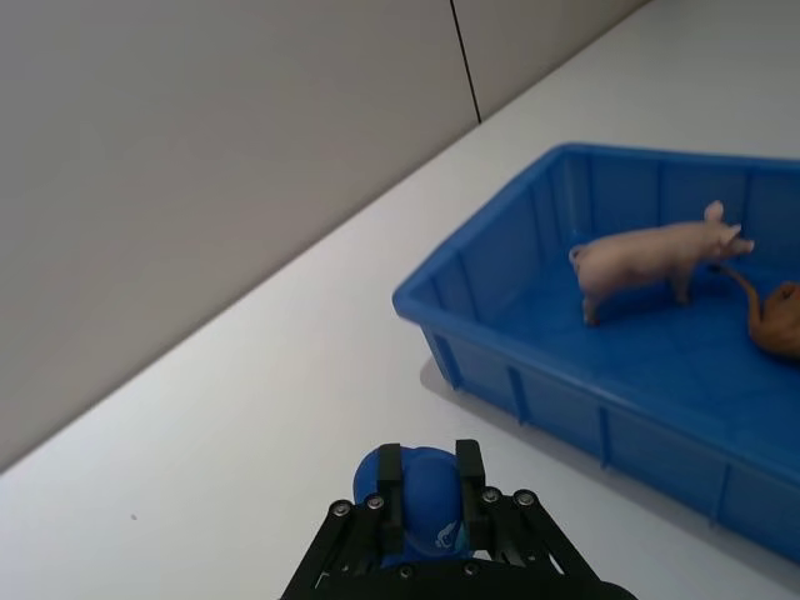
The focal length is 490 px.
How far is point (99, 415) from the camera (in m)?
0.371
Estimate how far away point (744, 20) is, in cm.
56.0
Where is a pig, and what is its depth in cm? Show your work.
Position in the image: (640, 256)
Endpoints: (581, 290), (743, 239)
Apparent size = √((743 − 581)² + (290 − 239)²) = 170 px
Real size ≈ 9.1 cm
Distance from the camera = focal length × real size ÷ apparent size = 490 × 9.1 ÷ 170 = 26.2 cm
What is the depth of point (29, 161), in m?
0.322
